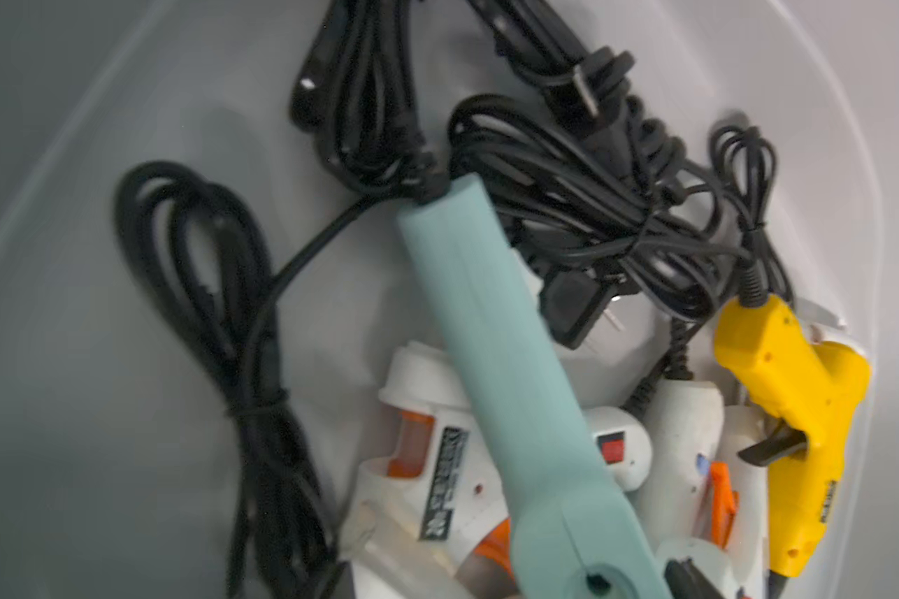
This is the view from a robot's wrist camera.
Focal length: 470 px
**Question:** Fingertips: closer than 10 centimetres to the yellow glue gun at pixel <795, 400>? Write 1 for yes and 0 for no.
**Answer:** 0

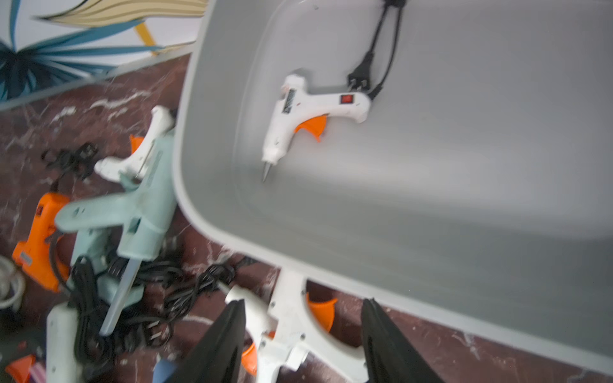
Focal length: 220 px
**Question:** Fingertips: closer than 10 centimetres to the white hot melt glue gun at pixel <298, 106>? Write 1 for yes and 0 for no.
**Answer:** 0

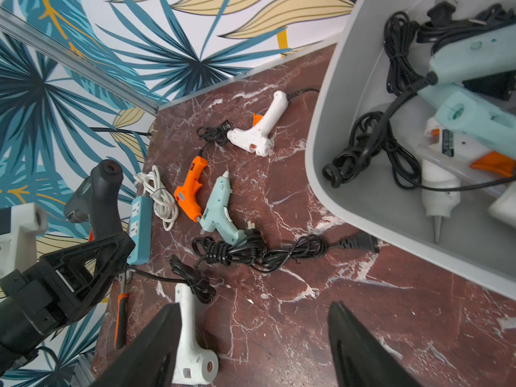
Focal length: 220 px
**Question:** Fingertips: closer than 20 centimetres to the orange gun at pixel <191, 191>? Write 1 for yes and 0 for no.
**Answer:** 0

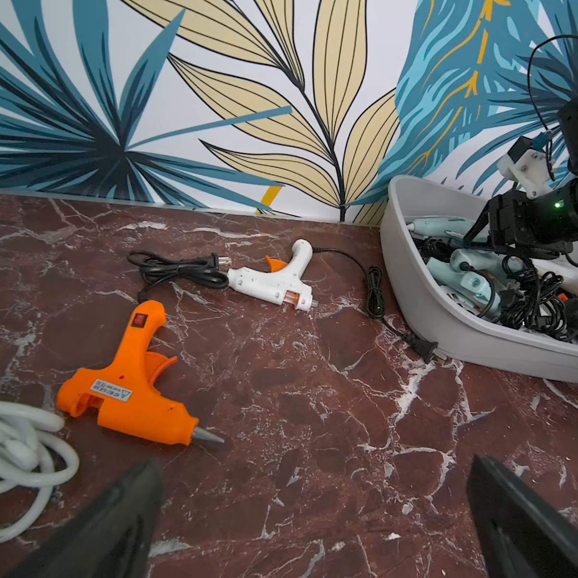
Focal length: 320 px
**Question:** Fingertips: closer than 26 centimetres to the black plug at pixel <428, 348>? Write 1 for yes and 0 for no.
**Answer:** 0

